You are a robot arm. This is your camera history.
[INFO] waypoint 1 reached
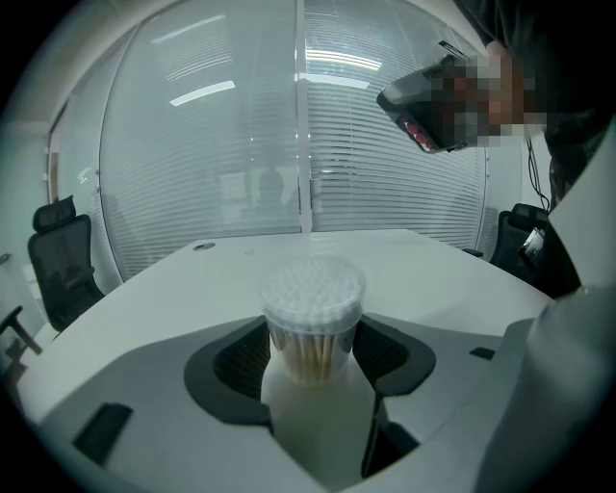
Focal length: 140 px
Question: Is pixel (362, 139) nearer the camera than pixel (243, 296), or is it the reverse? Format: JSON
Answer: {"value": "pixel (243, 296)"}

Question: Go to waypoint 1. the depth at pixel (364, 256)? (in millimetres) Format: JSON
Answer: {"value_mm": 286}

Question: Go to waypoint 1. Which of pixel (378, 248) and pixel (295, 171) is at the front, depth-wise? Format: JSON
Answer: {"value": "pixel (378, 248)"}

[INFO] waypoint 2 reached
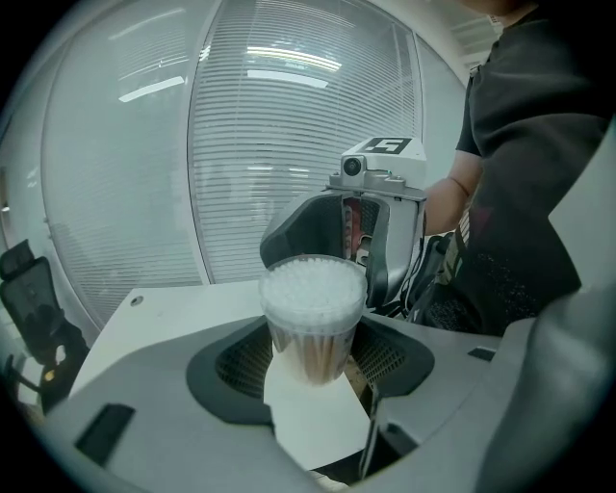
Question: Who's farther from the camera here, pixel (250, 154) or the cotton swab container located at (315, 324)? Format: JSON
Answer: {"value": "pixel (250, 154)"}

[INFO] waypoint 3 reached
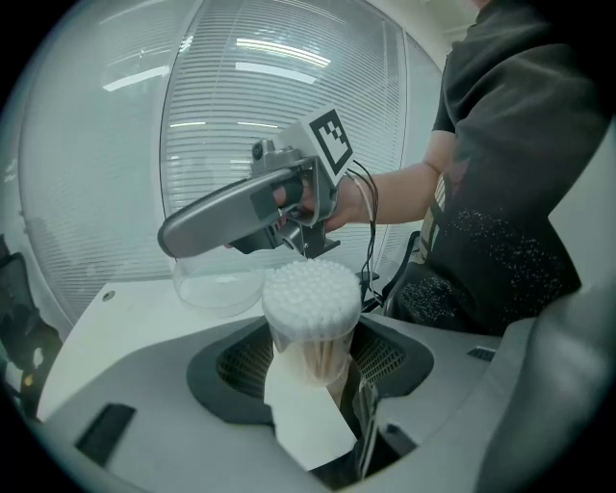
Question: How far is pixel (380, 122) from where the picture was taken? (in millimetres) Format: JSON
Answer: {"value_mm": 530}

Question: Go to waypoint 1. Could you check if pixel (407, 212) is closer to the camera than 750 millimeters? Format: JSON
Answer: {"value": true}

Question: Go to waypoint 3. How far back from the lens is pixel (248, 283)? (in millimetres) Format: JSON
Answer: {"value_mm": 498}

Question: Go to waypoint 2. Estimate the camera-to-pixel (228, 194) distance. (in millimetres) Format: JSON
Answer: {"value_mm": 447}

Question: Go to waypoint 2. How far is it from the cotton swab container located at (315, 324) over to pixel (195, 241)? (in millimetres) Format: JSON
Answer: {"value_mm": 571}

